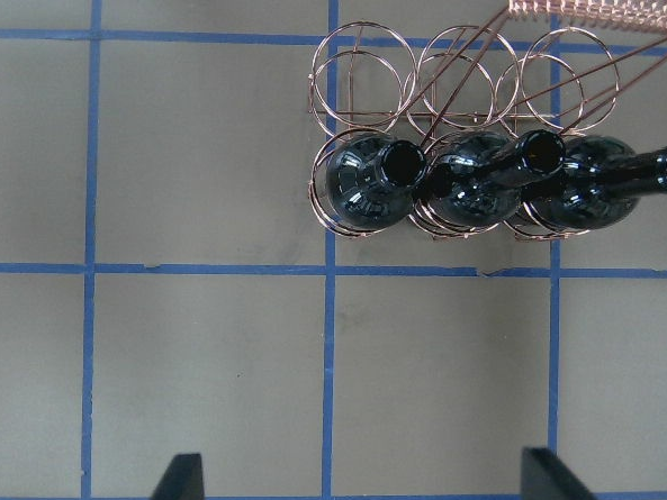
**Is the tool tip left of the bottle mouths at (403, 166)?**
yes

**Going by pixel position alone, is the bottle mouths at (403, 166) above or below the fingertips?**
above

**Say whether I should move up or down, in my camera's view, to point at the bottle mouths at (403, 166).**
up

